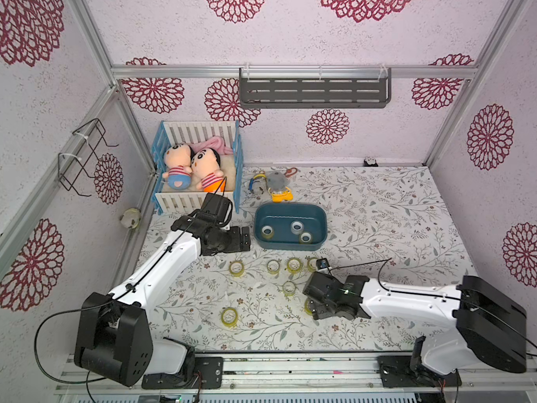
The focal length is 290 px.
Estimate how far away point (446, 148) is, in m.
1.174
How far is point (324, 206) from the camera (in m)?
1.109
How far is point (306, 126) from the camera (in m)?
1.154
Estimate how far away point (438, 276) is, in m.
0.932
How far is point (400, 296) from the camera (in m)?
0.529
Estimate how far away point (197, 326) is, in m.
0.833
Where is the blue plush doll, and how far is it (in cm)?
(178, 157), 107.4 cm
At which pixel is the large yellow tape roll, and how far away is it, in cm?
(236, 268), 94.7 cm
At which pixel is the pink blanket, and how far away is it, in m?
(217, 143), 1.126 m
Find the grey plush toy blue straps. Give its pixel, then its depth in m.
(258, 184), 1.112 m
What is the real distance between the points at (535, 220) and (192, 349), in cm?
93.4
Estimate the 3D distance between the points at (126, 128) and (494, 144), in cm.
126.5
